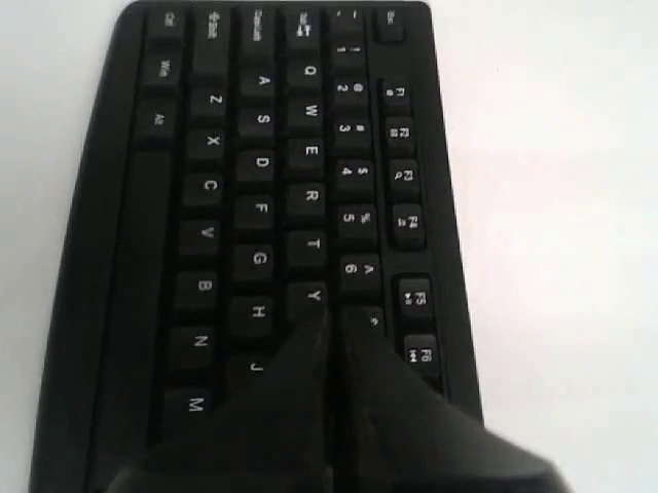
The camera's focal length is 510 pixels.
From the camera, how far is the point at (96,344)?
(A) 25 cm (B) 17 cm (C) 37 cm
B
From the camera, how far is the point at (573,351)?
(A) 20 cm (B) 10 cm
A
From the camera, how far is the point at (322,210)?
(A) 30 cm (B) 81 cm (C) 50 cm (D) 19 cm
D
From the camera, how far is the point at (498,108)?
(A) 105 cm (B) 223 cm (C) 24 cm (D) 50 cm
C
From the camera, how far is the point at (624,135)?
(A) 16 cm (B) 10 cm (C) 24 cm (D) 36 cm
C
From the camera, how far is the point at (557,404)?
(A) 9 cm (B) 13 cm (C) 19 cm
C
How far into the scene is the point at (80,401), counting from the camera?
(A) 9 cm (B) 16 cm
B
